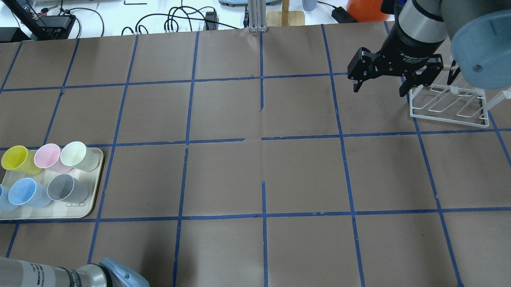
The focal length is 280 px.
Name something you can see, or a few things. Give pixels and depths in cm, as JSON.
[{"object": "blue plastic cup", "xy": [24, 191], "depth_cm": 80.3}, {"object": "black cable bundle", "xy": [208, 16], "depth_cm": 121.2}, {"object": "white wire cup rack", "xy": [460, 105], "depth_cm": 88.8}, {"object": "pink plastic cup", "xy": [48, 156], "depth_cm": 85.0}, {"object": "wooden stand base", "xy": [284, 17], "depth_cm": 113.9}, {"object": "yellow plastic cup", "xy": [17, 158], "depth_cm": 84.8}]
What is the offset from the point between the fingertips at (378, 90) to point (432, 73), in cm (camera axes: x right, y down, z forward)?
5.5, -1.3, -8.6
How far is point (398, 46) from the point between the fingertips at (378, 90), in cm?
15.5
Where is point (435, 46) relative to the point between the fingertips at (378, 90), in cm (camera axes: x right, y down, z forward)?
1.5, -3.4, -15.9
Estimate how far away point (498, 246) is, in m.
0.722
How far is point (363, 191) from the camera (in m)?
0.799
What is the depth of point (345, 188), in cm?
80.4
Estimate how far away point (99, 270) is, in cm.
51.1
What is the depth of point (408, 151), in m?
0.840
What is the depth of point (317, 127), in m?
0.891
